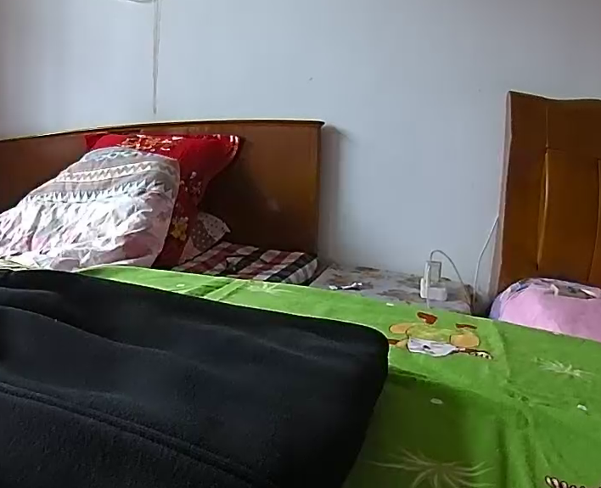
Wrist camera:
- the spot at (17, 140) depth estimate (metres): 2.05
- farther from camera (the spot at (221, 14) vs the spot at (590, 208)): spot at (221, 14)
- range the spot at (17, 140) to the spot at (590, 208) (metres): 2.21
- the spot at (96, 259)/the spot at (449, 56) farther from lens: spot at (449, 56)
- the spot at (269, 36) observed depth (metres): 1.79
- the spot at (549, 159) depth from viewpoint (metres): 1.50
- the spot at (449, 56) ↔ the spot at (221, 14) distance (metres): 0.81
